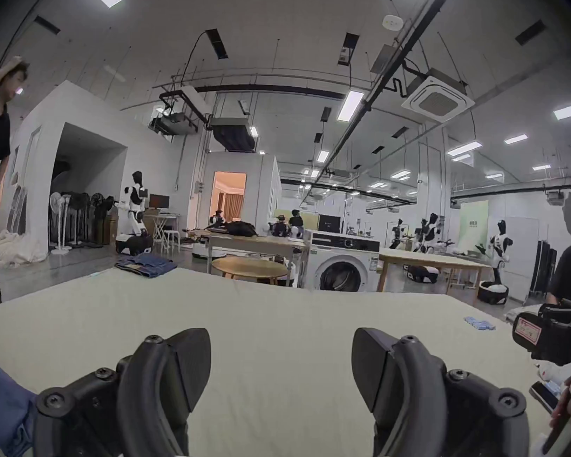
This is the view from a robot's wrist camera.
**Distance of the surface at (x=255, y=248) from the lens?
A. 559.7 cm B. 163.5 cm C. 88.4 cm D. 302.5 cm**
B

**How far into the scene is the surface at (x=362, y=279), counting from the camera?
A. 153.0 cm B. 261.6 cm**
A

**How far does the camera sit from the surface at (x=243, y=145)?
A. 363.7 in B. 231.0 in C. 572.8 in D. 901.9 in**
B

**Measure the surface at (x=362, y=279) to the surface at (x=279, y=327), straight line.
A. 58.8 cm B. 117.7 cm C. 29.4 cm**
B

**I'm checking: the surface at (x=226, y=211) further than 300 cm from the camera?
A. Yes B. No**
A

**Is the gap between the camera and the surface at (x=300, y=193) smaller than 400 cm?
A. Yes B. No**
B

